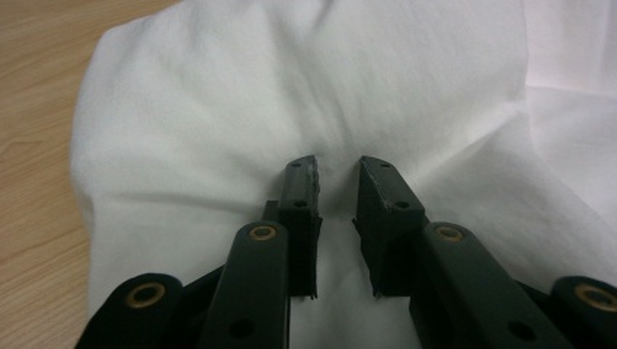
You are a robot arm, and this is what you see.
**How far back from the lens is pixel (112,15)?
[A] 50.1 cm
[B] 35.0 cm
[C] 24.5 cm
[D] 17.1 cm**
C

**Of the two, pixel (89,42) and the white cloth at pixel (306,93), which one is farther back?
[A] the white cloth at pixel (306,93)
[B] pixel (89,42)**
B

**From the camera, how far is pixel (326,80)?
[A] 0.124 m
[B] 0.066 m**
A

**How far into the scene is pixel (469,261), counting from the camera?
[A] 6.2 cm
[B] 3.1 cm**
A

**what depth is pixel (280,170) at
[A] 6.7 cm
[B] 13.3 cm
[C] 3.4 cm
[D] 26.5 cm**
B

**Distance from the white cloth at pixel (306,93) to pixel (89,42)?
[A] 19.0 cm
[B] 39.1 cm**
A

